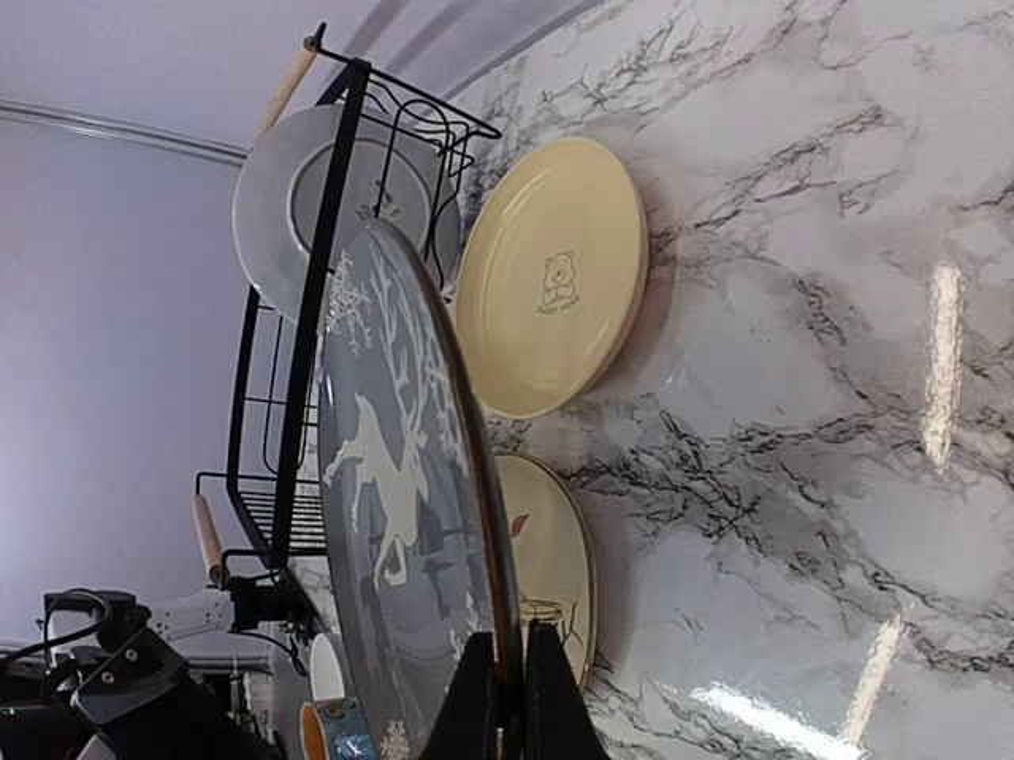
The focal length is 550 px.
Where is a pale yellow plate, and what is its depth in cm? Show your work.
Location: (555, 268)
Edges: (506, 415), (596, 144)
Size in the image = √((596 − 506)² + (415 − 144)²) = 286 px
True size ≈ 19.1 cm
Depth = focal length × true size / size in the image = 550 × 19.1 / 286 = 36.7 cm
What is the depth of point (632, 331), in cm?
32.1
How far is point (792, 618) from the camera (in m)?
0.207
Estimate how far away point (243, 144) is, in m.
0.897
